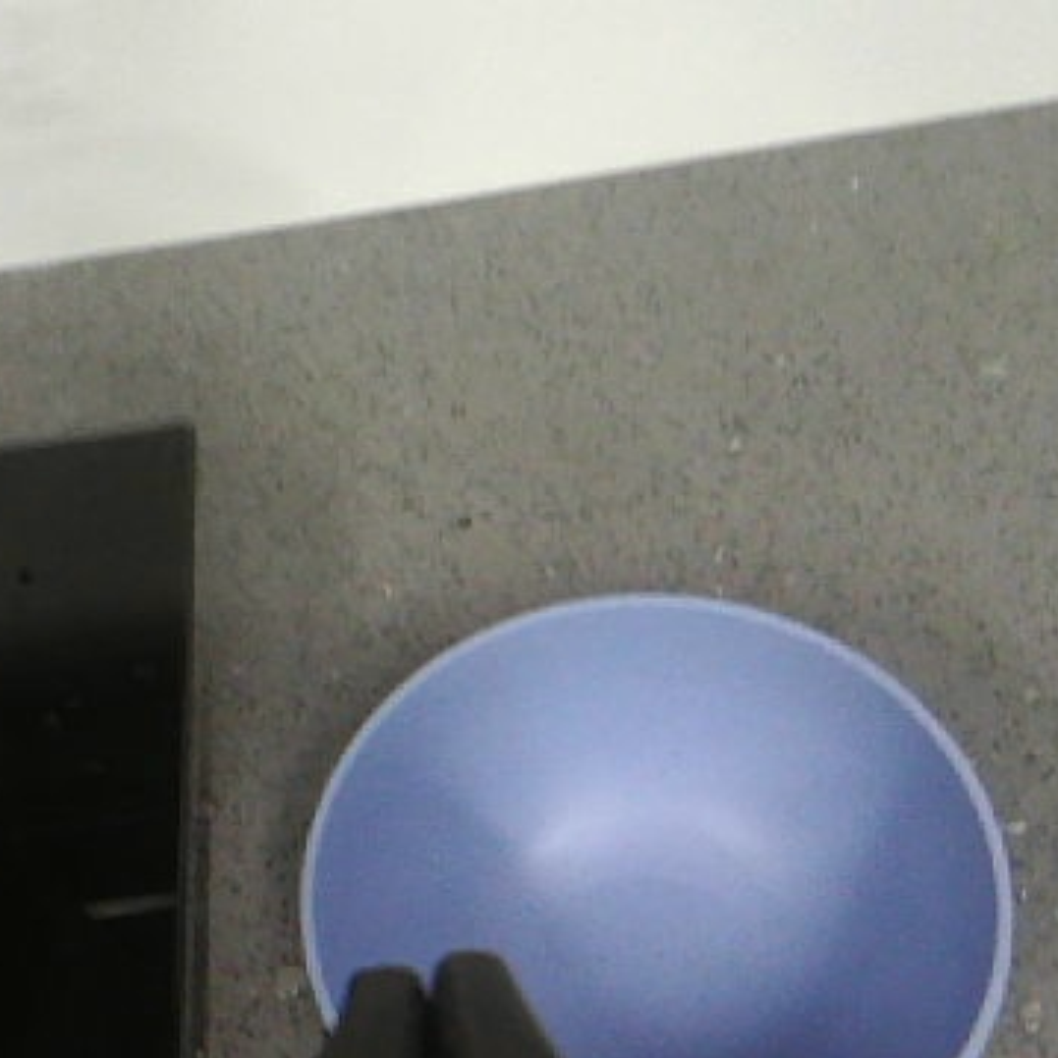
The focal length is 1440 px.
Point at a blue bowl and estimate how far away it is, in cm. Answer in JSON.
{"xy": [726, 847], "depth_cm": 38.2}
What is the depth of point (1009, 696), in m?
0.41
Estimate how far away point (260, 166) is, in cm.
55.2
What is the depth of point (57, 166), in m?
0.54
